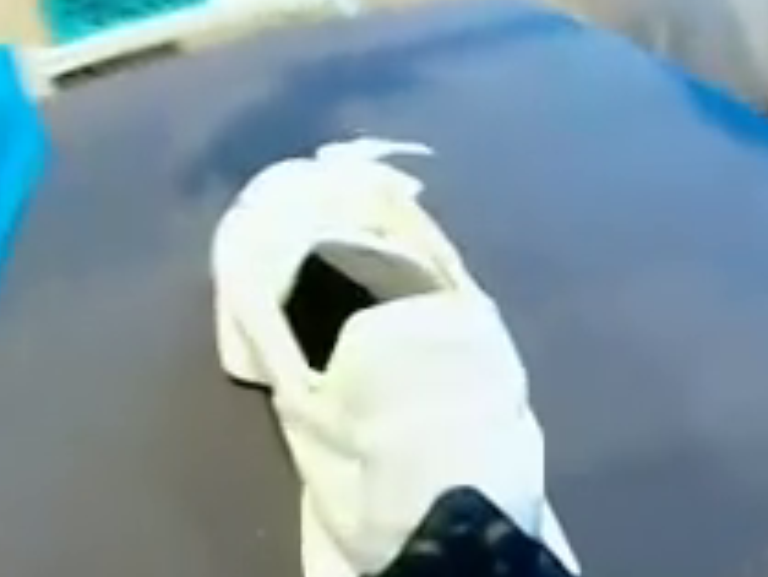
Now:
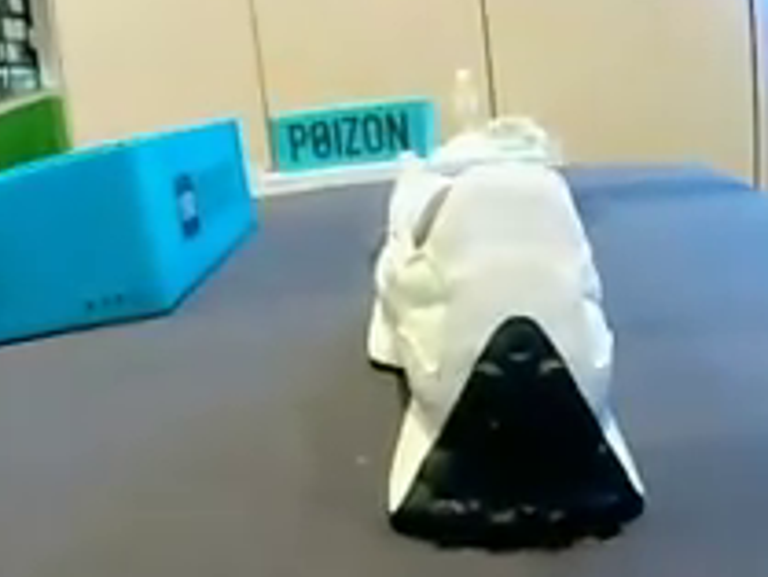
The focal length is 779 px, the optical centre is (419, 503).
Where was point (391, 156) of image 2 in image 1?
[170, 7]
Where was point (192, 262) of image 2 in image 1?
out of view
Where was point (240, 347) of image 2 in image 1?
[74, 361]
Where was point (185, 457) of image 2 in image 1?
[65, 561]
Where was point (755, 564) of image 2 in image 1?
out of view
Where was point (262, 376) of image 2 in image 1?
[111, 410]
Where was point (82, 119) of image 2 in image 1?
out of view
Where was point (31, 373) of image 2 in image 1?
out of view
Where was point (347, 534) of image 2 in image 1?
out of view
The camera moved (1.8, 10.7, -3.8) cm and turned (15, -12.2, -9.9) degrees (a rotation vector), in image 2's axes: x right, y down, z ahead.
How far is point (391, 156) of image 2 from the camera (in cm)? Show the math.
Same point in image 1: (170, 7)
Lens distortion: too large to triangulate
Estimated depth: about 186.2 cm
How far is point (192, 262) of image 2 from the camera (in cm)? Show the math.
Same point in image 1: out of view, so can't triangulate
Estimated depth: about 64.8 cm
